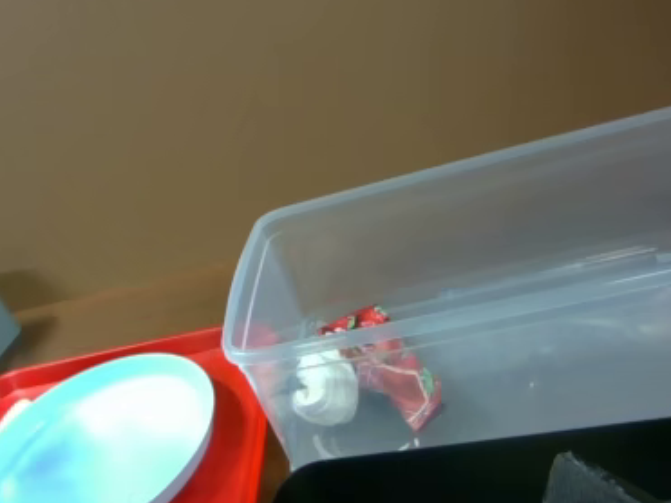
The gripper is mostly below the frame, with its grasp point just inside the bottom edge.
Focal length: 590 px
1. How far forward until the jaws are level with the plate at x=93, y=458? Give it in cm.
Approximately 24.4 cm.
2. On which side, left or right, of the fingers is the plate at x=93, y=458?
Left.
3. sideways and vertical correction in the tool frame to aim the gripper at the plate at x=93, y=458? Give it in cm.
12.0 cm to the left / 22.4 cm down.
